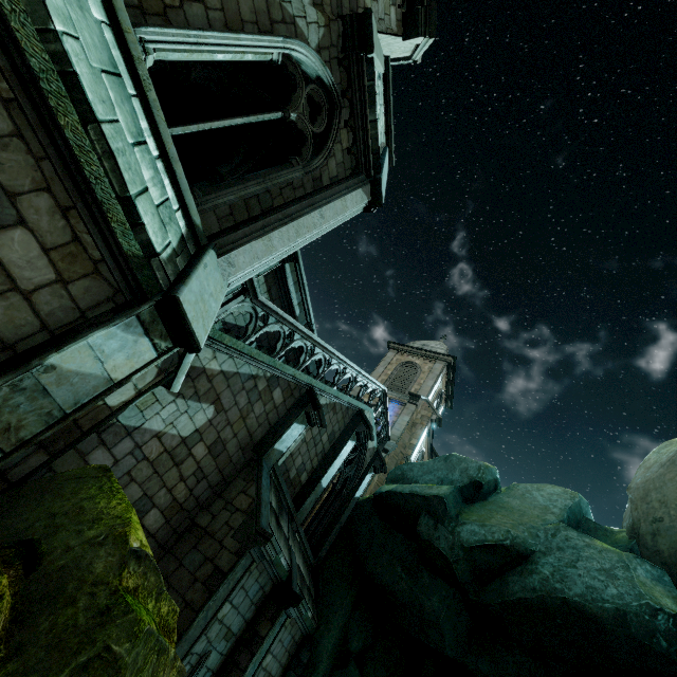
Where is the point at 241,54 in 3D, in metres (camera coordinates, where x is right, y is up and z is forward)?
(-1.50, 4.41, 5.26)

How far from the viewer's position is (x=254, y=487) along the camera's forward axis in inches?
299

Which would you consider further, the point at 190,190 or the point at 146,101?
the point at 190,190

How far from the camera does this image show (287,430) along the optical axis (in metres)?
8.76

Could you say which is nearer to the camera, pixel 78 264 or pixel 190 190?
pixel 78 264

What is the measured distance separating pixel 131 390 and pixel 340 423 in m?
8.28

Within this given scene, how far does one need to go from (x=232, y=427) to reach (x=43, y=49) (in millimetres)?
6596

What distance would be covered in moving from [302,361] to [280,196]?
4.35m

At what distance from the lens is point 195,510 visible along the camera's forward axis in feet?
23.8

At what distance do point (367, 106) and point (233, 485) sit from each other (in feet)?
30.3

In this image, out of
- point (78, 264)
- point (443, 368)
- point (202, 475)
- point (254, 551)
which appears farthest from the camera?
point (443, 368)

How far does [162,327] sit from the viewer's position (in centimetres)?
396

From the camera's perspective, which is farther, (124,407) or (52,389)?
(124,407)

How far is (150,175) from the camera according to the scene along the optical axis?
158 inches

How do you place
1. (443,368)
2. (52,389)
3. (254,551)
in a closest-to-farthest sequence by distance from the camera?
(52,389)
(254,551)
(443,368)

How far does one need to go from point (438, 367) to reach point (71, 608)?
25.9 meters

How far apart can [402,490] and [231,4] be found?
511 inches

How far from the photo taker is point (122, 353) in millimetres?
3645

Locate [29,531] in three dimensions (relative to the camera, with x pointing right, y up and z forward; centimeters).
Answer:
(-273, -170, 298)

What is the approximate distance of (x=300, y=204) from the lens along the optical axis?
6832mm

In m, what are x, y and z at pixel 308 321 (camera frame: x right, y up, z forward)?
(-1.16, 0.67, 12.98)

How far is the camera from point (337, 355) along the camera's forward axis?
1062 cm

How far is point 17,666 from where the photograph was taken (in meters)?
2.11
